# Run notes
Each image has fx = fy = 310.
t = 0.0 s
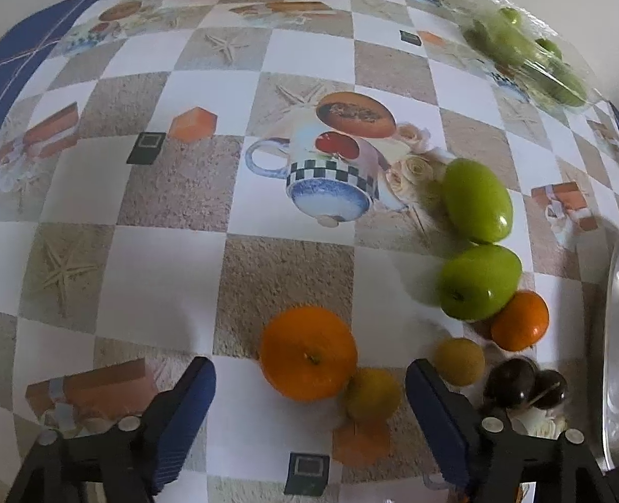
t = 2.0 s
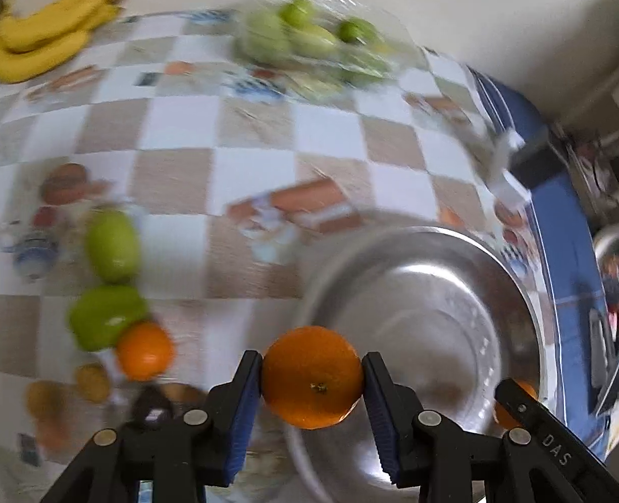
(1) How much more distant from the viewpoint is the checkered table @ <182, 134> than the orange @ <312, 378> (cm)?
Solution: 13.2 centimetres.
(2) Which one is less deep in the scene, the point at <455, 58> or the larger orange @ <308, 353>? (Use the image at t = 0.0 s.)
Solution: The larger orange @ <308, 353>.
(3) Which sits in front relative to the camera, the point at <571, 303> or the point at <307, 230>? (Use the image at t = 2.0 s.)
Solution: The point at <307, 230>.
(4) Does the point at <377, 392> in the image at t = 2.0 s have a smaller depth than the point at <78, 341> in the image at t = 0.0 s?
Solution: Yep.
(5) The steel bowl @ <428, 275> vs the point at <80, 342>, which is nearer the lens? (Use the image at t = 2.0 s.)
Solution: The point at <80, 342>.
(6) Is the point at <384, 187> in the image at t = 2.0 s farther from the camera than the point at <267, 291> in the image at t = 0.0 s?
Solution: Yep.
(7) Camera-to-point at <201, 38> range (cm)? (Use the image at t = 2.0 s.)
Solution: 28.6 centimetres.
